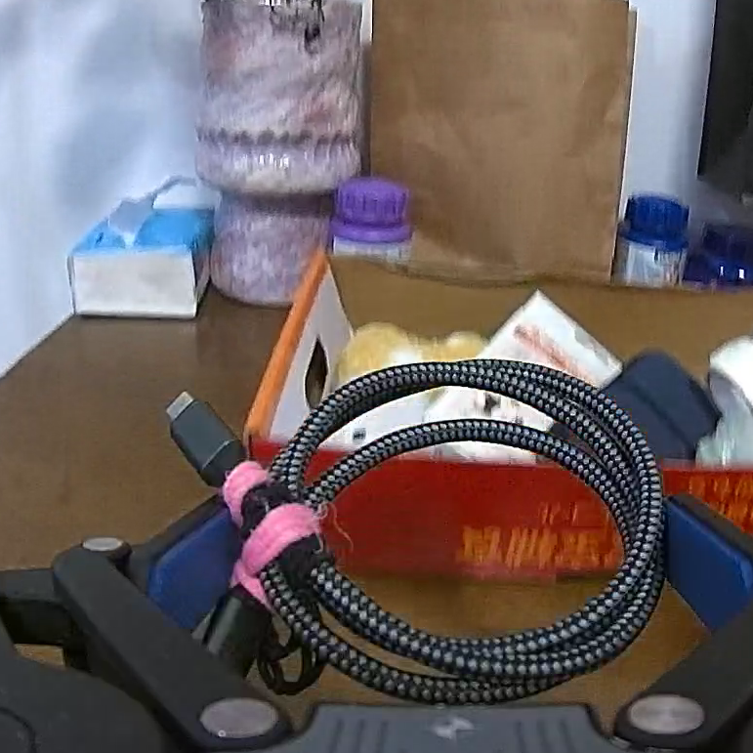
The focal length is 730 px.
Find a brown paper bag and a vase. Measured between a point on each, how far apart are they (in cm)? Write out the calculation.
Brown paper bag: pixel (495, 86), depth: about 54.6 cm
Vase: pixel (277, 125), depth: about 50.8 cm
Gap across the image: about 16.5 cm
Depth gap = 54.6 - 50.8 = 3.8 cm
Total distance = sqrt(gap across the image^2 + depth gap^2) = sqrt(16.5^2 + 3.8^2) = 16.9 cm
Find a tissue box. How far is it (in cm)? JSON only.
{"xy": [143, 262], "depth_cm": 52.1}
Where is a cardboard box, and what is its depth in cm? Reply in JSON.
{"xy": [440, 518], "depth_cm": 29.6}
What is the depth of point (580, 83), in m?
0.541
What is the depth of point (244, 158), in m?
0.517
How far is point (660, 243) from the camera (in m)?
0.597
